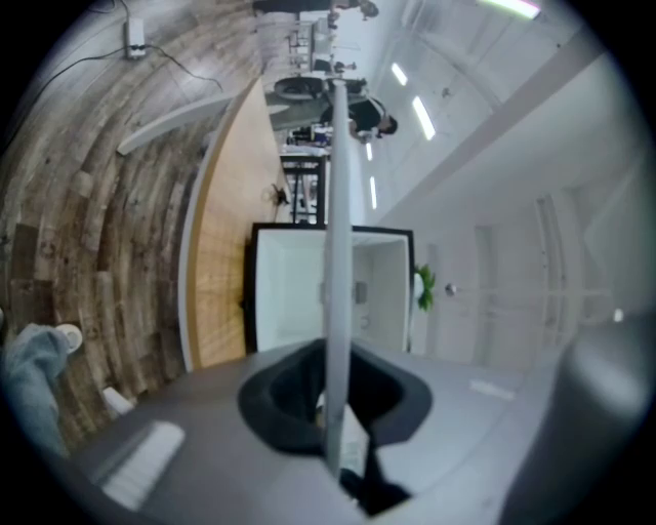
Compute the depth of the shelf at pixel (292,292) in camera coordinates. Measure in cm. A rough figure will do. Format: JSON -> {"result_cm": 57}
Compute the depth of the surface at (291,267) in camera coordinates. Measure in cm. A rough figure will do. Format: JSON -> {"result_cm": 58}
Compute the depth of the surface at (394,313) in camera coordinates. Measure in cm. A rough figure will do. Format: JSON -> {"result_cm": 46}
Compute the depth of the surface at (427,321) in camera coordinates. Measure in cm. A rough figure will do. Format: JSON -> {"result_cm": 297}
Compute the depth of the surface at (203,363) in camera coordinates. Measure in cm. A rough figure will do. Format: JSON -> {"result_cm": 19}
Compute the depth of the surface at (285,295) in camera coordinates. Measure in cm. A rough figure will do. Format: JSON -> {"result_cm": 57}
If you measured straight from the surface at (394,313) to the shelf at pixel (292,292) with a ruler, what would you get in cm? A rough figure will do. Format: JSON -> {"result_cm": 37}
